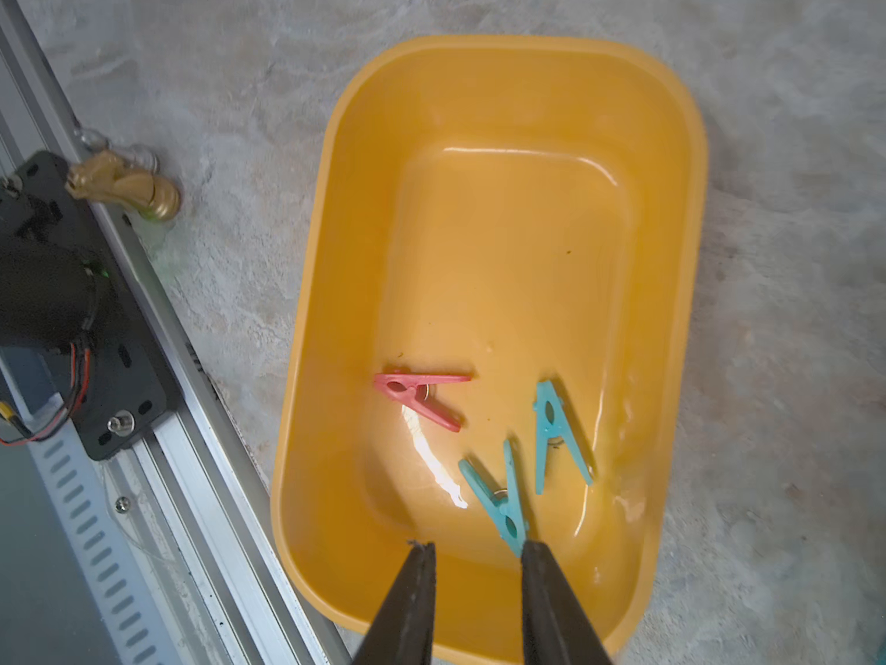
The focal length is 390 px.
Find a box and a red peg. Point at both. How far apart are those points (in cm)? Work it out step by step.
Box: at (359, 207), depth ≈ 22.2 cm
Red peg: at (420, 400), depth ≈ 22.8 cm
Offset in the image plane ≈ 10.8 cm
Depth offset = 22.8 - 22.2 = 0.6 cm
Straight-line distance = √(offset in the image plane² + depth offset²) = √(10.8² + 0.6²) = 10.8 cm
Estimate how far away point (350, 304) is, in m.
0.226
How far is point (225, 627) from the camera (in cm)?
24.7
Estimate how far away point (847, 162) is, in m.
0.208
